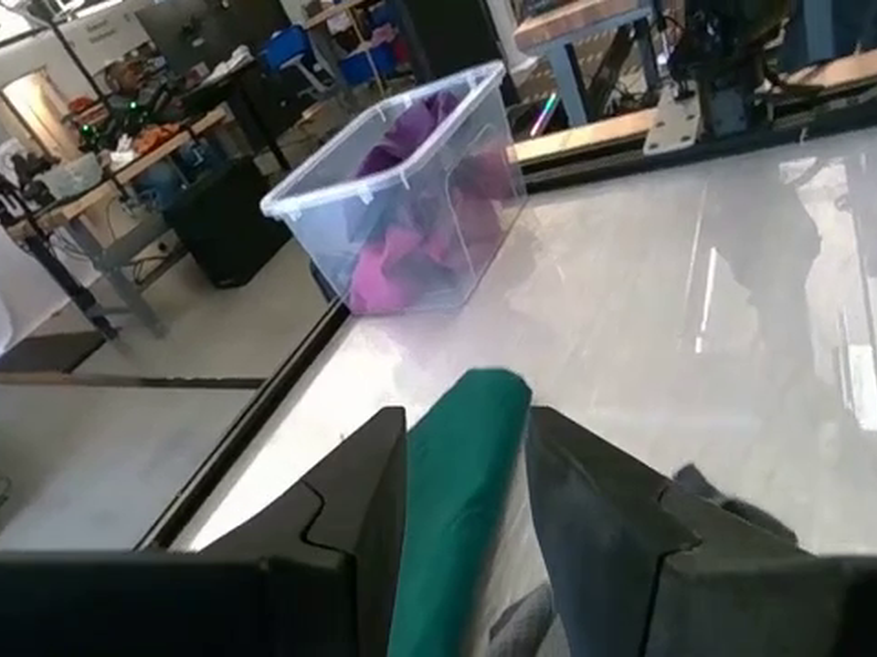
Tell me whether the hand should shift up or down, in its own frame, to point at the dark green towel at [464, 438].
down
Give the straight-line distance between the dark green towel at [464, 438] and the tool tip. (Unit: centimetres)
28.3
